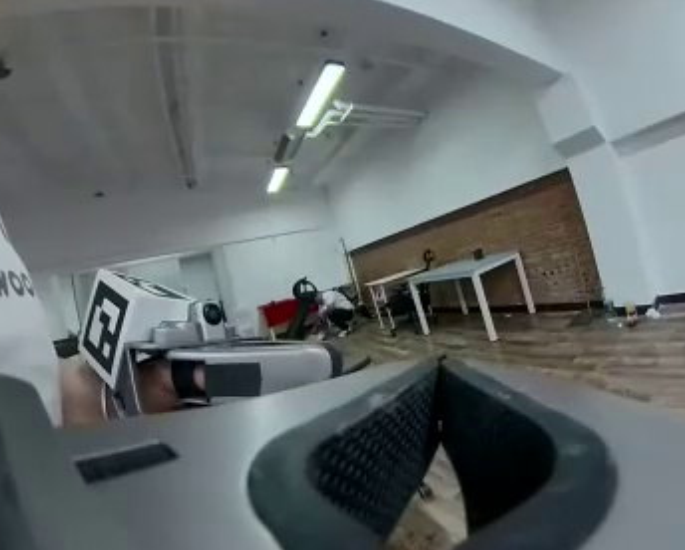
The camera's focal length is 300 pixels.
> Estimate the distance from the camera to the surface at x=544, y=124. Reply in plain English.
It's 1.93 m away.
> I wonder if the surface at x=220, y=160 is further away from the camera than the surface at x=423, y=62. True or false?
true
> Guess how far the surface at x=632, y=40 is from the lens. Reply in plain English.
Depth: 1.12 m.
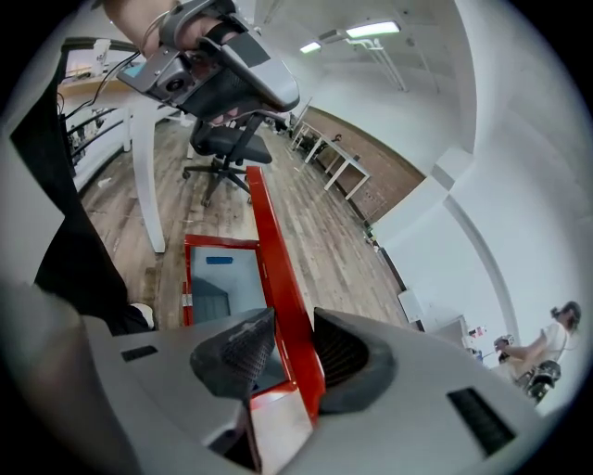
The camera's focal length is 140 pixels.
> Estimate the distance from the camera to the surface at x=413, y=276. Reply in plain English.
It's 1.84 m away.
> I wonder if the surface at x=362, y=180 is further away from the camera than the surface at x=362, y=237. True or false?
true
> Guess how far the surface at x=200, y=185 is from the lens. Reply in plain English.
Depth: 1.02 m.
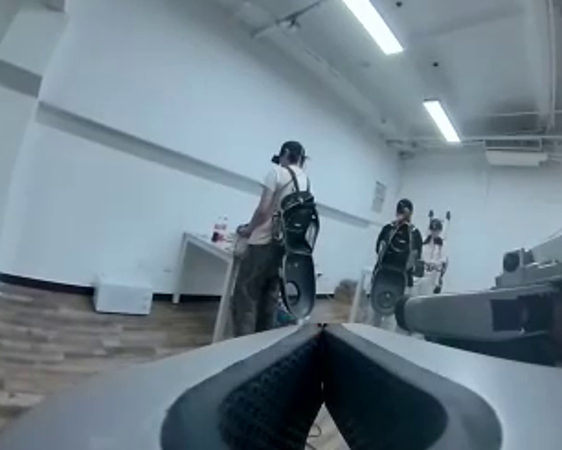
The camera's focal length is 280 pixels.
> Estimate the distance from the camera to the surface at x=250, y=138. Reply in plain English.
It's 3.08 m away.
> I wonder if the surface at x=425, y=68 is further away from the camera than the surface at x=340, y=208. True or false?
false
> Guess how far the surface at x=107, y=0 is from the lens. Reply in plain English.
Depth: 1.83 m.
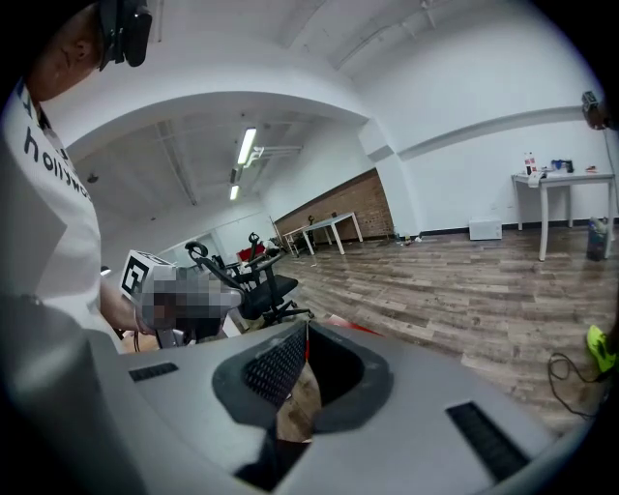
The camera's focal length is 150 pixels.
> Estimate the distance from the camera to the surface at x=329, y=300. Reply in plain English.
It's 1.64 m away.
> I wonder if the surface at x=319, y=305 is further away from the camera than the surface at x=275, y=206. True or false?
false
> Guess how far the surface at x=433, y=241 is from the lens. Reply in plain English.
Depth: 1.88 m.
